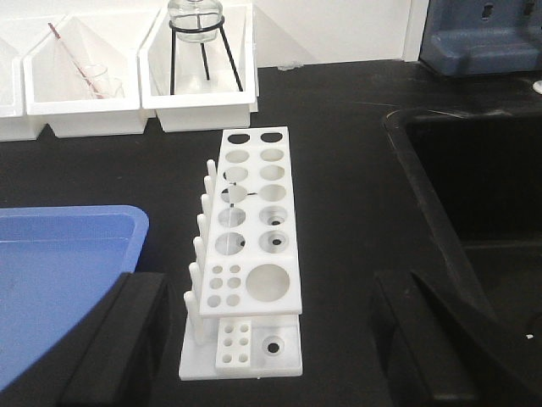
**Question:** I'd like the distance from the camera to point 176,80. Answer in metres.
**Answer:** 0.721

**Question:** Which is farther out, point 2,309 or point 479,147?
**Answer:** point 479,147

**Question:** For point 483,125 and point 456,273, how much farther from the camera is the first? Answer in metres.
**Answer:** 0.226

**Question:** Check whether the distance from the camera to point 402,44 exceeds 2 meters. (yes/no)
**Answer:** No.

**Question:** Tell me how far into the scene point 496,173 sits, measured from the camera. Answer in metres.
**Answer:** 0.690

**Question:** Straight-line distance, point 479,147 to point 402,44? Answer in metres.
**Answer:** 0.245

